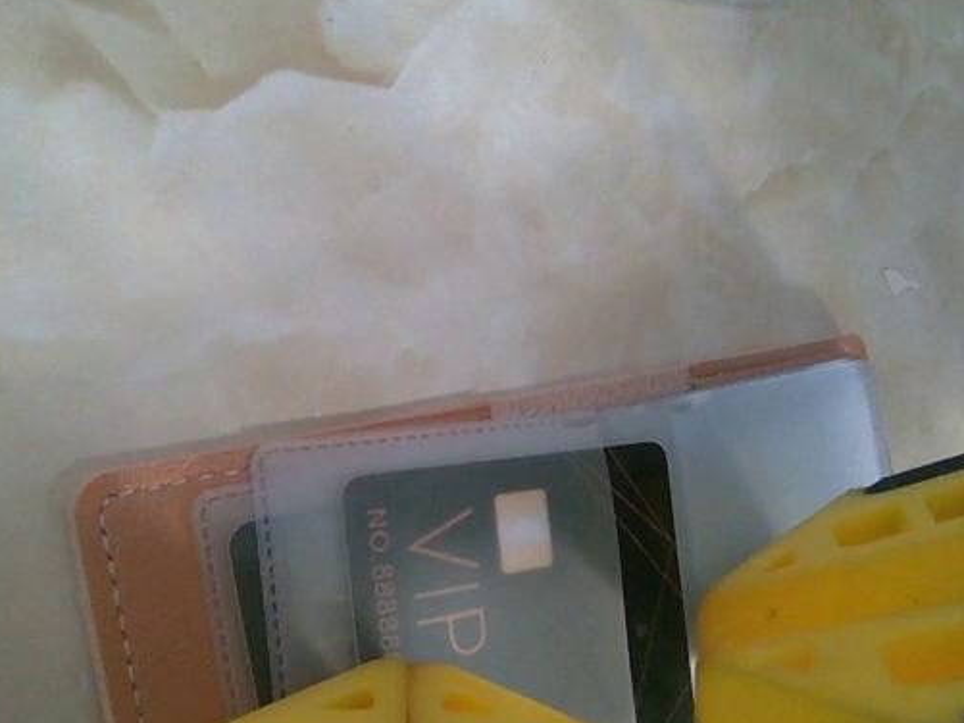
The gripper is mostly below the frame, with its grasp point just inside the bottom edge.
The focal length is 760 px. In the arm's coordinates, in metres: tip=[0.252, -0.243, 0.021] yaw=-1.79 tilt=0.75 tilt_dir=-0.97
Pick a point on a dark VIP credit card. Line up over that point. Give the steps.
Dark VIP credit card: pixel (512, 573)
Spot straight below the gripper: (369, 685)
Offset right in the picture ≈ 0.018 m
Offset up in the picture ≈ 0.015 m
Picture right, in the arm's axes = (cos(yaw), sin(yaw)) = (cos(-1.79), sin(-1.79)) = (-0.217, -0.976)
Picture up, in the arm's axes = (-sin(yaw), cos(yaw)) = (0.976, -0.217)
Move = offset right * picture right + offset up * picture up = 0.018 * (-0.217, -0.976) + 0.015 * (0.976, -0.217) = (0.011, -0.021) m
Goal = tip + move = (0.252, -0.243) + (0.011, -0.021) = (0.263, -0.264) m
Distance to move = sqrt(0.011^2 + (-0.021)^2) = 0.024 m
Lined up to begin with (within 0.02 m)? 0.024 >= 0.02, so no
